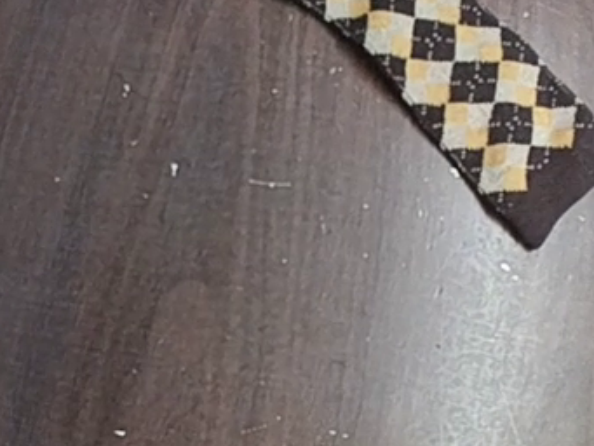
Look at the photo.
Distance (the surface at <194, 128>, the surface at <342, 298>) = 104 mm
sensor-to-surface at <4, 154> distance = 259 mm
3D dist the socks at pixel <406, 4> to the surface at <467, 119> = 67 mm
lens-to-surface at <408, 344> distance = 257 mm
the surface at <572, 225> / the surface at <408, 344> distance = 105 mm
